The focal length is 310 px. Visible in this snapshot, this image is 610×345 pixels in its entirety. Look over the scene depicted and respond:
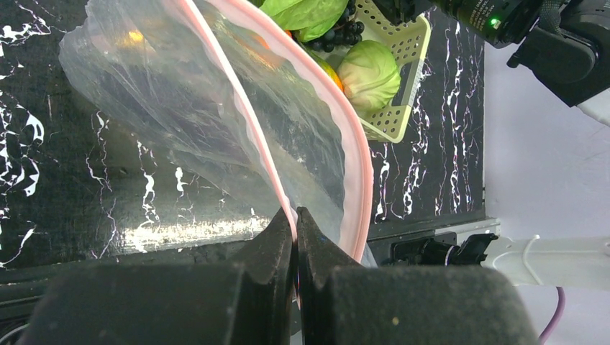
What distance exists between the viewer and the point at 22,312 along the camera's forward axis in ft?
0.964

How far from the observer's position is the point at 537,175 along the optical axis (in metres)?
0.696

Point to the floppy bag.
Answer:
(216, 122)

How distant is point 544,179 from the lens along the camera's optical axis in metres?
0.687

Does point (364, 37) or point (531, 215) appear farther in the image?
point (531, 215)

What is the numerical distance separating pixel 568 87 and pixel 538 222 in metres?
0.568

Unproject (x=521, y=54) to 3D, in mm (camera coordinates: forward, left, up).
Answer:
(267, -194, 105)

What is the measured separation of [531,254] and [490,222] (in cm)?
37.4

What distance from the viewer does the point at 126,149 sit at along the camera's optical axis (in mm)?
341

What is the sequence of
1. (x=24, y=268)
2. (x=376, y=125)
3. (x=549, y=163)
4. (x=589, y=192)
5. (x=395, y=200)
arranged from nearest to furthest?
(x=24, y=268) < (x=376, y=125) < (x=395, y=200) < (x=589, y=192) < (x=549, y=163)

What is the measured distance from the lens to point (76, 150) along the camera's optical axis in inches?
12.50

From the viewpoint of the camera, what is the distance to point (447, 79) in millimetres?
657

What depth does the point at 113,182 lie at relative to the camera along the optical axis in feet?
1.100

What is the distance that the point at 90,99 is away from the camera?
322 millimetres

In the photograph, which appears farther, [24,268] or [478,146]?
[478,146]

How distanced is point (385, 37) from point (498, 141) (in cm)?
45.2

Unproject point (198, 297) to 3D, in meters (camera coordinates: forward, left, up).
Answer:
(0.031, 0.010, -0.012)

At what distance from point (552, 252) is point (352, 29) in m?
0.408
